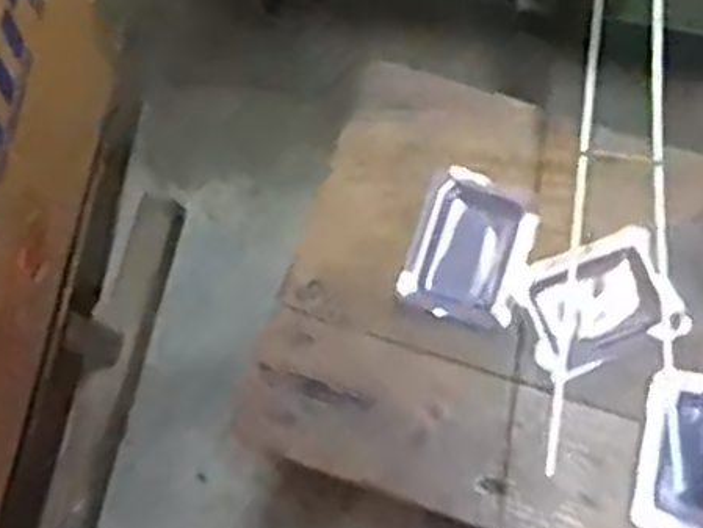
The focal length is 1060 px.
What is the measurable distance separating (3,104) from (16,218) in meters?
0.10

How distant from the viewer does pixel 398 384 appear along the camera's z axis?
2.066 ft

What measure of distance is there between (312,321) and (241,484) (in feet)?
1.64

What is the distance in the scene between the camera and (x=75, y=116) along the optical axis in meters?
0.86

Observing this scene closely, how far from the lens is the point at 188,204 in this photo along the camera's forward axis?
1.14m

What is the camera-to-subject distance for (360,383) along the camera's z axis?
633 millimetres

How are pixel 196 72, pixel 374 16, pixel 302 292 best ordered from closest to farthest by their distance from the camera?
1. pixel 302 292
2. pixel 374 16
3. pixel 196 72

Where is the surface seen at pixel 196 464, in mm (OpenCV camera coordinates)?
(-154, 199, 1092)

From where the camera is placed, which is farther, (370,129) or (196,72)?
(196,72)

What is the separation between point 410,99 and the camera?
665mm

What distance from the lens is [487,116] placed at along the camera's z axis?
659 mm

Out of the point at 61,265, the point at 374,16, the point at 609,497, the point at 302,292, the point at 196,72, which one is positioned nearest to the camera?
the point at 609,497

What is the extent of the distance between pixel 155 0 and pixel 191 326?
1.259ft

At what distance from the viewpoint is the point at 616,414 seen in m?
0.59

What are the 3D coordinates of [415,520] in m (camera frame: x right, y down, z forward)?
(0.063, 0.246, 1.040)

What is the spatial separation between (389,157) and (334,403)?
0.501 ft

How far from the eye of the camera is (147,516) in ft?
3.58

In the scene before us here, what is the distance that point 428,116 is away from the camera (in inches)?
26.06

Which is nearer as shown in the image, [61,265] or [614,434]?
[614,434]

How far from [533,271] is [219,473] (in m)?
0.56

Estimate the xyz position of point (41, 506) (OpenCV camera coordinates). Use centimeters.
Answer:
(-29.5, 23.1, 105.9)

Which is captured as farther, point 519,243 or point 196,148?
point 196,148

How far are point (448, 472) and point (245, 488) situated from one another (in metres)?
0.53
